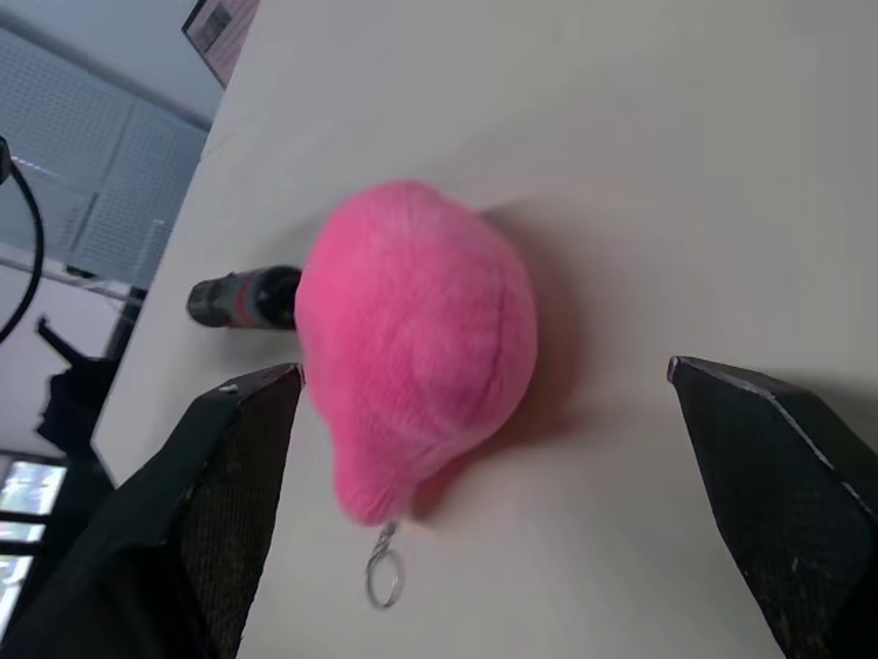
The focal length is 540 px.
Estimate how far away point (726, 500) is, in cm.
8.2
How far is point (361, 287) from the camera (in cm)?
13.0
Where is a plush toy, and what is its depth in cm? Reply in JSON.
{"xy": [416, 316], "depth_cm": 12.0}
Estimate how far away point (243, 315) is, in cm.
28.2
